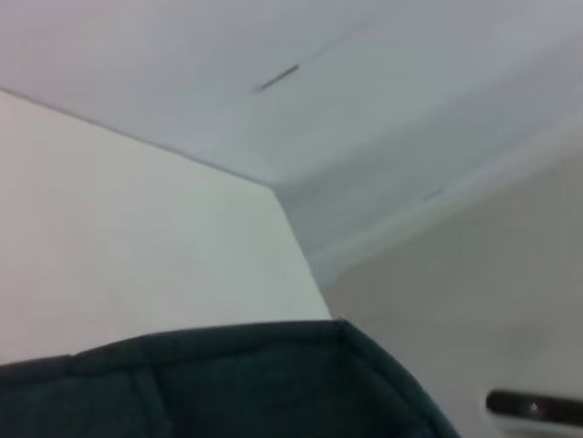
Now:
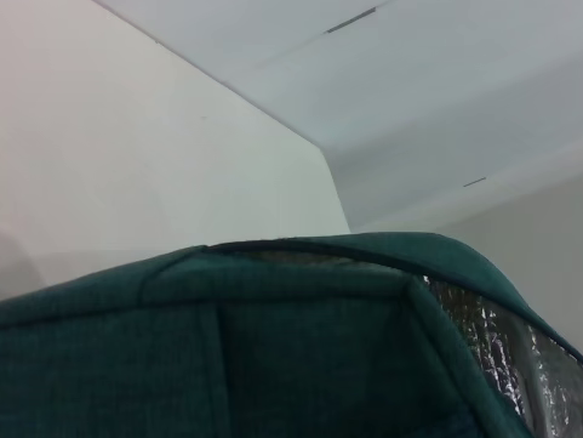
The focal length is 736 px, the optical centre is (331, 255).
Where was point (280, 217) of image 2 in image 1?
[231, 264]
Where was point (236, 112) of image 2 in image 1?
[179, 169]
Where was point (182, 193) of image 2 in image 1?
[127, 262]
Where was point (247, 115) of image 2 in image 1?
[191, 170]
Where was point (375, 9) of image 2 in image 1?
[298, 65]
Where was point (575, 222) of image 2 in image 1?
[533, 220]
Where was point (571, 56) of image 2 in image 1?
[496, 76]
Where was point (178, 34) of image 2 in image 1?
[111, 111]
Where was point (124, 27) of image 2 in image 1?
[57, 113]
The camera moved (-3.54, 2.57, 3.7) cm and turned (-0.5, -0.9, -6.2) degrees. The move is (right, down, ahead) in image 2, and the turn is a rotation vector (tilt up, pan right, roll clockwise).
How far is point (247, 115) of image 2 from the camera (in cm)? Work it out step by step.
Same point in image 1: (191, 170)
Lens distortion: small
With the camera's turn undone = (191, 170) rotated by (0.5, 0.9, 6.2) degrees = (213, 150)
Shift in y = 150 − 115 = 35 px
Pixels from centre = 150 − 255 = -105 px
Depth = (focal length × move down − pixels from centre × move ahead) ÷ shift = (736 × 2.57 − (-105) × 3.7) ÷ 35 = (1891.52 − (-388.5)) ÷ 35 = 2280.02 ÷ 35 = 65.1 cm
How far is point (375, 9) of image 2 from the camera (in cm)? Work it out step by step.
Same point in image 1: (298, 65)
Lens distortion: small
With the camera's turn undone = (298, 65) rotated by (0.5, 0.9, 6.2) degrees = (331, 56)
Shift in y = 56 − 9 = 47 px
Pixels from centre = 56 − 255 = -199 px
Depth = (focal length × move down − pixels from centre × move ahead) ÷ shift = (736 × 2.57 − (-199) × 3.7) ÷ 47 = (1891.52 − (-736.3)) ÷ 47 = 2627.82 ÷ 47 = 55.9 cm
